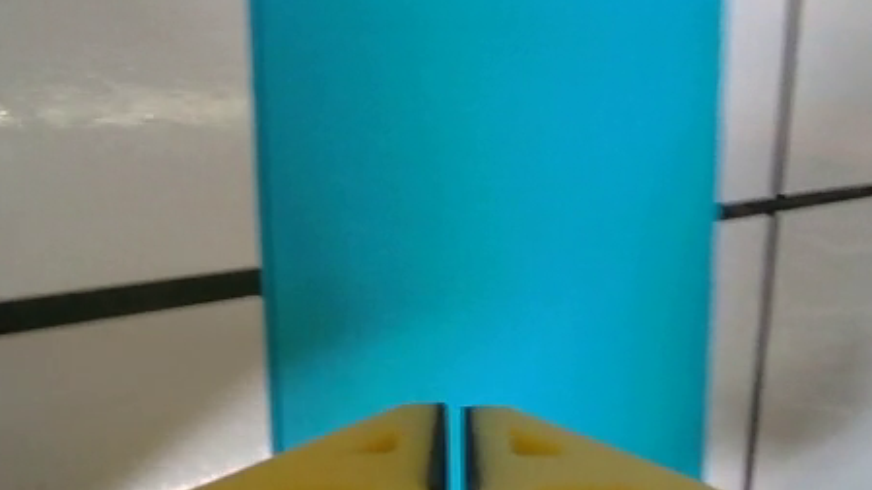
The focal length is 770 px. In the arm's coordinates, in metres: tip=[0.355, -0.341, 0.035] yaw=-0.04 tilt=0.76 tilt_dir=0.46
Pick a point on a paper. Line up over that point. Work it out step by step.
Paper: pixel (488, 115)
Spot straight below the gripper: (354, 380)
Gap right in the image ≈ 0.025 m
Gap up in the image ≈ 0.037 m
Image right, in the arm's axes = (cos(yaw), sin(yaw)) = (cos(-0.04), sin(-0.04)) = (0.999, -0.040)
Image up, in the arm's axes = (-sin(yaw), cos(yaw)) = (0.040, 0.999)
Move = gap right * image right + gap up * image up = 0.025 * (0.999, -0.040) + 0.037 * (0.040, 0.999) = (0.026, 0.036) m
Goal = tip + move = (0.355, -0.341) + (0.026, 0.036) = (0.381, -0.305) m
Distance to move = sqrt(0.026^2 + 0.036^2) = 0.044 m
Lined up before the move (within 0.02 m)? 0.044 >= 0.02, so no
